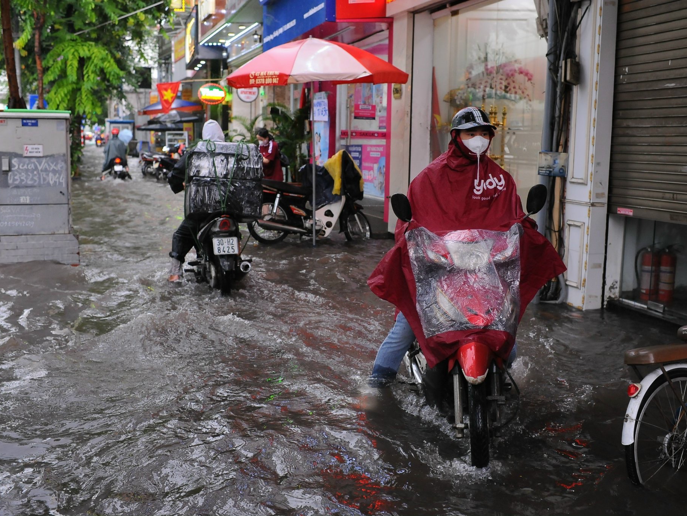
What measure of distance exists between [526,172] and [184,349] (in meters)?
5.29

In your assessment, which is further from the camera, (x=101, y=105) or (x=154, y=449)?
(x=101, y=105)

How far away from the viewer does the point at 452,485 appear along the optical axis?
12.3 ft

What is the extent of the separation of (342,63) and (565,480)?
295 inches

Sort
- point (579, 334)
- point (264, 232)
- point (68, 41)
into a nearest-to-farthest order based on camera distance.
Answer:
point (579, 334) → point (264, 232) → point (68, 41)

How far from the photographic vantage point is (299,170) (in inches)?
492

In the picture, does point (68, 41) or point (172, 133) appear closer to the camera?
point (68, 41)

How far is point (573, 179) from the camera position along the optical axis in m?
7.63

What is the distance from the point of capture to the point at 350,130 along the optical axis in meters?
16.2

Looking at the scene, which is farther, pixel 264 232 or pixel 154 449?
pixel 264 232

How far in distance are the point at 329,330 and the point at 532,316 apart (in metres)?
2.02

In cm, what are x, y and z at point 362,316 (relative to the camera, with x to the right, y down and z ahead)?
(19, 56, 735)

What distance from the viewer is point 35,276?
8735 millimetres

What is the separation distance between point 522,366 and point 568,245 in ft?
7.98

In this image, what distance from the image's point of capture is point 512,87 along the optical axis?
9823mm

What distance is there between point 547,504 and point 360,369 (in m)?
2.27

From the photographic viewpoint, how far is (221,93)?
79.0 feet

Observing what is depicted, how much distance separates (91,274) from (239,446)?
216 inches

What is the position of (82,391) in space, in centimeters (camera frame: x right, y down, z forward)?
(-172, 88, 507)

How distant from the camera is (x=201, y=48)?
92.3ft

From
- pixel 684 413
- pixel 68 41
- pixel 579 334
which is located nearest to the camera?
pixel 684 413

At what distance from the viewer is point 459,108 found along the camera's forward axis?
36.9 feet

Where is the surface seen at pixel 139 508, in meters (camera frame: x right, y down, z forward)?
(-0.93, 1.13, 3.48)
